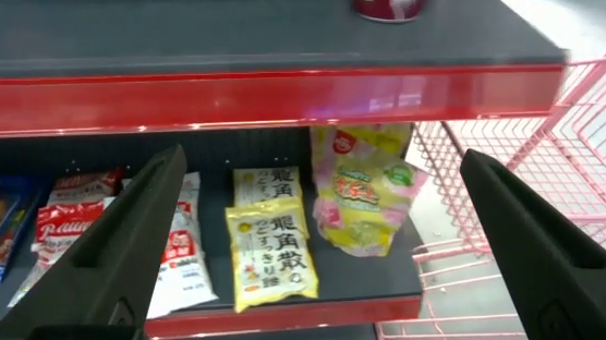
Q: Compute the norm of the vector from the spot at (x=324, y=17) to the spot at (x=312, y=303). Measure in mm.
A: 402 mm
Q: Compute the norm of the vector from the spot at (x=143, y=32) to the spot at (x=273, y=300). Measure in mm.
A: 391 mm
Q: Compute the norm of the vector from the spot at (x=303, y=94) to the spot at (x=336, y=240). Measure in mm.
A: 387 mm
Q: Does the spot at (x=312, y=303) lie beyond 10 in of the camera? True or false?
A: true
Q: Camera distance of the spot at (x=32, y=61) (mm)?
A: 241 mm
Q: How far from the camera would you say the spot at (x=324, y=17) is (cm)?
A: 30.3 cm
